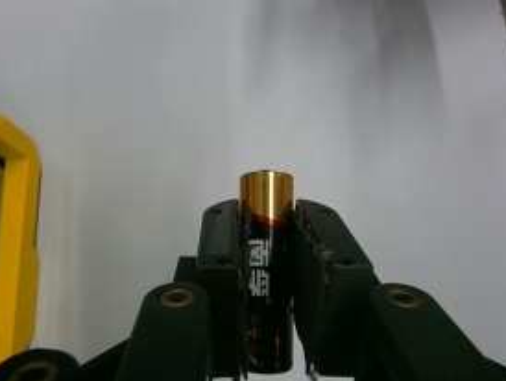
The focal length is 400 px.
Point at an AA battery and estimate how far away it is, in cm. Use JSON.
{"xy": [265, 185], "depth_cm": 9.6}
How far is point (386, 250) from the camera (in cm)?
24.9
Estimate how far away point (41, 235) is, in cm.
26.6
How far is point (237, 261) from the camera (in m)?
0.077
